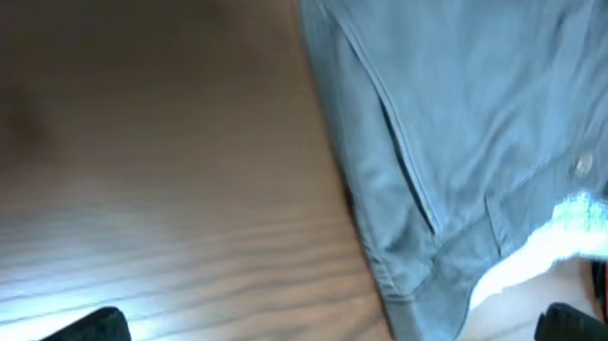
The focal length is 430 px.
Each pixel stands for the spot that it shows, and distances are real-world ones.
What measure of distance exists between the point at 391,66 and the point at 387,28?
0.020 metres

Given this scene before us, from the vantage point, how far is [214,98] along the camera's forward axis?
0.172m

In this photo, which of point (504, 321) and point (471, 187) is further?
point (504, 321)

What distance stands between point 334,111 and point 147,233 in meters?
0.098

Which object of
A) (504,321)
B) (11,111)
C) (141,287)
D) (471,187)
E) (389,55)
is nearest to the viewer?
(11,111)

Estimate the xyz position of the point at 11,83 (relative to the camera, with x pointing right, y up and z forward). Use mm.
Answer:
(-90, 27, 138)

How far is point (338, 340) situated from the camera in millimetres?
213

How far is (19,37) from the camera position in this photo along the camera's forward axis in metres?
0.138

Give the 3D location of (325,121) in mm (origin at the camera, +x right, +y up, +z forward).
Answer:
(10, 23, 201)

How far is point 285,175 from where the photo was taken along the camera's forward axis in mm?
191

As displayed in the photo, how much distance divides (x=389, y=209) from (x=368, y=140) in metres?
0.039

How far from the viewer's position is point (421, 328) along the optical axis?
0.763ft

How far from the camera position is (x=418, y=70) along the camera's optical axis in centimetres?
22.8

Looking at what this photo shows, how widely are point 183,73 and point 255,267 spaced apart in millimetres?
85

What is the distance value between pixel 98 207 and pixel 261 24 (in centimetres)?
9.6

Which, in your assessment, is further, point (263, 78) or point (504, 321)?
point (504, 321)

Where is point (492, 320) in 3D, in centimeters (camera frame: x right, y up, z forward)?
(13.1, -10.4, 28.5)

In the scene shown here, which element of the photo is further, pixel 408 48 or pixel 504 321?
pixel 504 321

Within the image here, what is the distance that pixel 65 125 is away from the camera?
0.478ft

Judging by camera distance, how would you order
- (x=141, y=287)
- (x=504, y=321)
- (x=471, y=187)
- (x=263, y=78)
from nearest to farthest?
(x=141, y=287) < (x=263, y=78) < (x=471, y=187) < (x=504, y=321)

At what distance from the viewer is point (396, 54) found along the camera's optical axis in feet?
0.722

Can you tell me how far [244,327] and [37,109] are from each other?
11.3cm

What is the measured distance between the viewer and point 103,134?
15.2 centimetres
